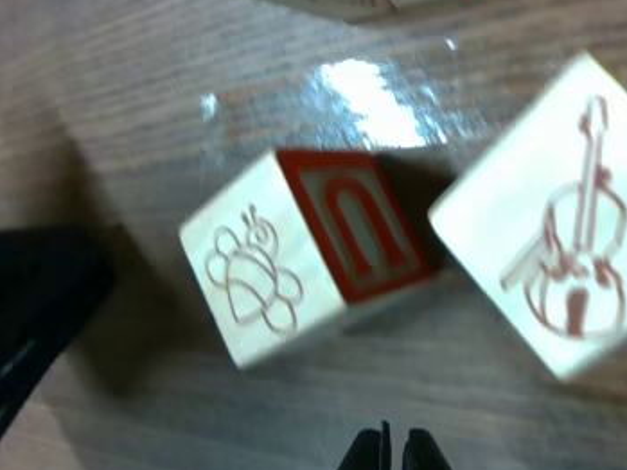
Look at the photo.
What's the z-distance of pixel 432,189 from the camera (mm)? 112 mm
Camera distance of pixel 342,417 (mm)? 135 mm
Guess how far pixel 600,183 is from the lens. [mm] 65 mm
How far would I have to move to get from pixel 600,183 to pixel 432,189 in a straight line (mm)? 49 mm
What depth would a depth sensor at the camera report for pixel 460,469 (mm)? 116 mm
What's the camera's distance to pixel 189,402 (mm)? 172 mm
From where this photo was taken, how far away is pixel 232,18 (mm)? 141 mm
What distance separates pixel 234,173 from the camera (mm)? 148 mm
